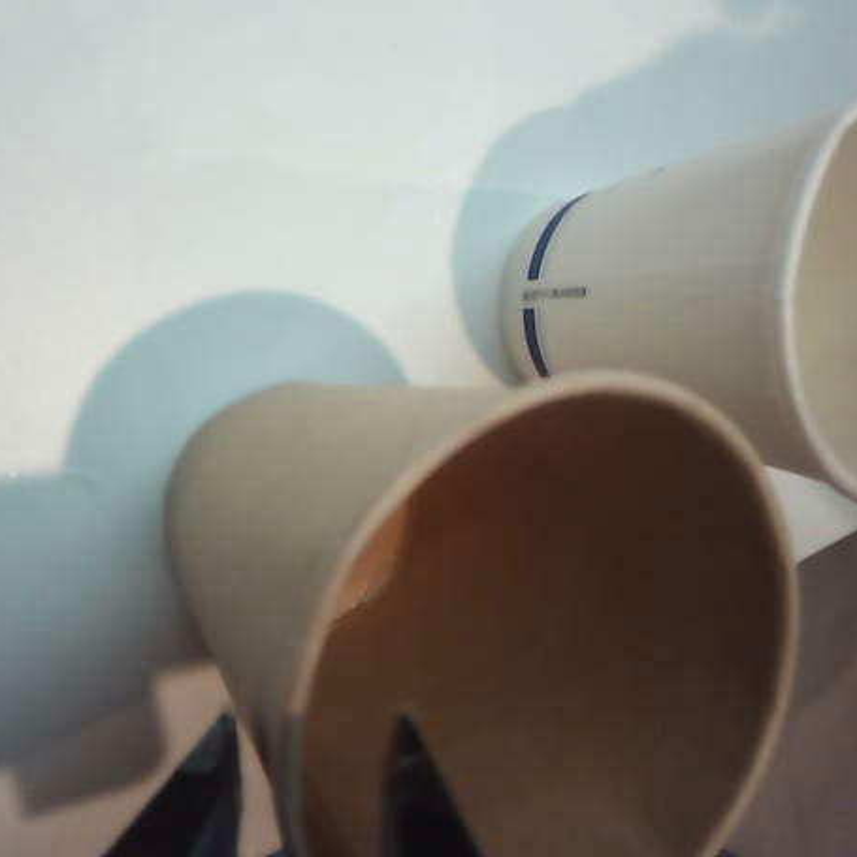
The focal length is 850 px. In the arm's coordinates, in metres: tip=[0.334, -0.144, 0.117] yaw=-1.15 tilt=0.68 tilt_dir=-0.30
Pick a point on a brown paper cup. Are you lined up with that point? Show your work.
Brown paper cup: pixel (481, 603)
Where the gripper would land if lowered vertically: (147, 588)
Error right in the picture: about 0.055 m
Error up in the picture: about 0.000 m
Picture right, in the arm's axes = (cos(yaw), sin(yaw)) = (cos(-1.15), sin(-1.15)) = (0.408, -0.913)
Picture up, in the arm's axes = (-sin(yaw), cos(yaw)) = (0.913, 0.408)
Move = error right * picture right + error up * picture up = 0.055 * (0.408, -0.913) + 0.000 * (0.913, 0.408) = (0.022, -0.050) m
Goal = tip + move = (0.334, -0.144) + (0.022, -0.050) = (0.356, -0.194) m
Length of the move = sqrt(0.022^2 + (-0.050)^2) = 0.055 m
Lined up (within 0.02 m)? 0.055 >= 0.02, so no
